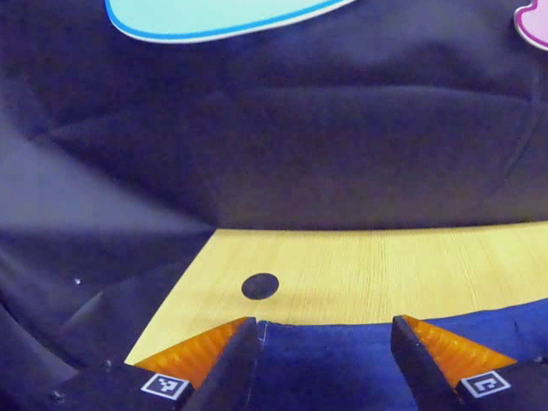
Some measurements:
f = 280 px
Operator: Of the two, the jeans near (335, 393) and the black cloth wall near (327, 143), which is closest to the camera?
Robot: jeans
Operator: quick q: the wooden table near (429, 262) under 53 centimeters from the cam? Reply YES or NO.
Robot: YES
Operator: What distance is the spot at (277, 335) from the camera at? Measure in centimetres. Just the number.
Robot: 28.3
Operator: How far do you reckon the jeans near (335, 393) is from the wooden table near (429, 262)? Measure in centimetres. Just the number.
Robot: 24.5
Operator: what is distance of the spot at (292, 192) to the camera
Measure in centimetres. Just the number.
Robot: 41.6
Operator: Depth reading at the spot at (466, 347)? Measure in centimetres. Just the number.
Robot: 8.5
